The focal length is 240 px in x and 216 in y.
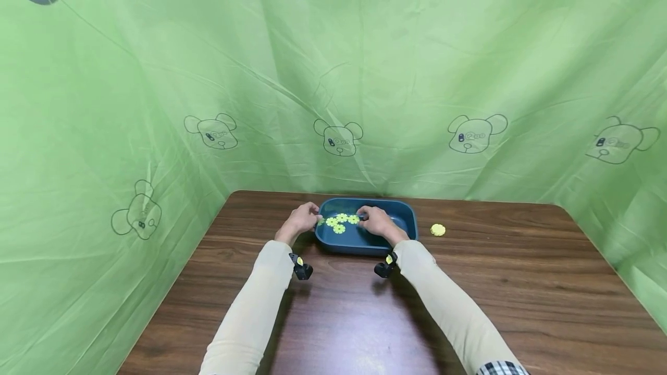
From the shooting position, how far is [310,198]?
31.74 inches

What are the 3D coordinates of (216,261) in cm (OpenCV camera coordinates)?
(-29.3, 20.5, 59.9)

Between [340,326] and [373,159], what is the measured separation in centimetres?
41.9

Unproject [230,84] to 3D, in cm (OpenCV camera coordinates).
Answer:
(-22.7, -24.7, 52.6)

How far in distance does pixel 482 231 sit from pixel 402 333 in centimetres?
34.7

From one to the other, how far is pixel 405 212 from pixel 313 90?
0.395 meters

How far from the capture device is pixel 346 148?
0.613 m

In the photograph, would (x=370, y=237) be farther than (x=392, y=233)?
Yes

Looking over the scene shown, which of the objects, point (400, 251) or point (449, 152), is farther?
point (449, 152)

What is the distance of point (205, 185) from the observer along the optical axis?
2.254ft

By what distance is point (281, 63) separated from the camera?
0.483 metres

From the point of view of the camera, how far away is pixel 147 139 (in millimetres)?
452

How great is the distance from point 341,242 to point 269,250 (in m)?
0.229

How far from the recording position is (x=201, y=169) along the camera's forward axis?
66.5 cm

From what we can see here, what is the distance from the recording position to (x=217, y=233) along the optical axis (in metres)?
0.663

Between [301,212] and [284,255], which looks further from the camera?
[301,212]

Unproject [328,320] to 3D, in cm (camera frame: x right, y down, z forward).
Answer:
(-1.4, 30.0, 48.8)

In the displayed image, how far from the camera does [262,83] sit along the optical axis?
0.518m

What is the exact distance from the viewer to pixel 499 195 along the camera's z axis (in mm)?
695

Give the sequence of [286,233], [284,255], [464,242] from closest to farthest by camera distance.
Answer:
[284,255] → [286,233] → [464,242]

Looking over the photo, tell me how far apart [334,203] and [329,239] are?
14.7 cm

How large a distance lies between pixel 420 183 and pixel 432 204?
0.080 meters

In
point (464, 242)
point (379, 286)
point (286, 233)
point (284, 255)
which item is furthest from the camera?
point (464, 242)
